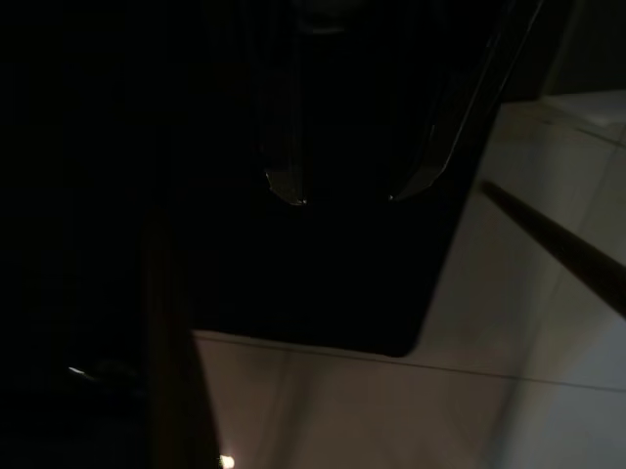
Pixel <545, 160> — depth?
The range from the camera to pixel <545, 160> is 812 mm.

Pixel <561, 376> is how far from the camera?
Measured from the camera, pixel <561, 376> is 977 mm away.

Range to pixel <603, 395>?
From the lens, pixel <603, 395> is about 1021 mm away.

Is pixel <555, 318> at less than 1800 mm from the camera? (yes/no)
yes

